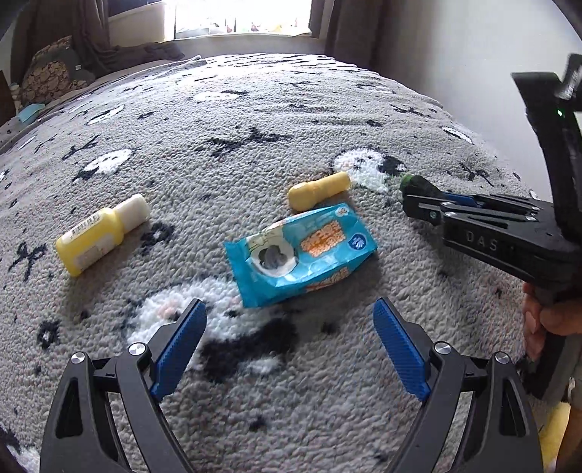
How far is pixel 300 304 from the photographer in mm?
128

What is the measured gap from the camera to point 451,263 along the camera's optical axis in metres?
0.152

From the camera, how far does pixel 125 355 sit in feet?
0.196

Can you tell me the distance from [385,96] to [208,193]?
1.569 ft

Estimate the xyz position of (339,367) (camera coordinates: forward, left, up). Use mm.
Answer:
(106, -25, -68)

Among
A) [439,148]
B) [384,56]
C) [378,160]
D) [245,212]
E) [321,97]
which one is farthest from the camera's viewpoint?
[384,56]

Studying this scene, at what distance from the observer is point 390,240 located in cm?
16.4

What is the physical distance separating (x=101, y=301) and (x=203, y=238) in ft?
0.279

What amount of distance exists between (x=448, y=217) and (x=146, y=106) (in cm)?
46.6

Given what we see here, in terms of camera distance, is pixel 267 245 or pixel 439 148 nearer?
pixel 267 245

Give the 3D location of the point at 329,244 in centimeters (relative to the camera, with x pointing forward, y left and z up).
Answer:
(14.3, -2.4, -0.5)

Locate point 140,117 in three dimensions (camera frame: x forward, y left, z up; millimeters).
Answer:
(289, 245, 195)

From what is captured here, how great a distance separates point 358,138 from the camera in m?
0.264

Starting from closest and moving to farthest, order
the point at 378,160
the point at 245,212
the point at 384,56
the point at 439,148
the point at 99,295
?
the point at 99,295 → the point at 245,212 → the point at 378,160 → the point at 439,148 → the point at 384,56

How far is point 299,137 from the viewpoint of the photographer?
25.0 centimetres

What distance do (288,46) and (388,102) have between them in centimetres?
118.6

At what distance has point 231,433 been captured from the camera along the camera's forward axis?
78 mm

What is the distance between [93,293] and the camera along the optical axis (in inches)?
4.39

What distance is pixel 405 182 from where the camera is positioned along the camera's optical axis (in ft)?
0.578

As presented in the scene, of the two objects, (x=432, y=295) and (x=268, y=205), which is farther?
(x=268, y=205)

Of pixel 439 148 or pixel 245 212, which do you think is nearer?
pixel 245 212

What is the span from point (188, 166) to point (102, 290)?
5.39 inches

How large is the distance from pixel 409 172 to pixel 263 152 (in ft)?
0.526
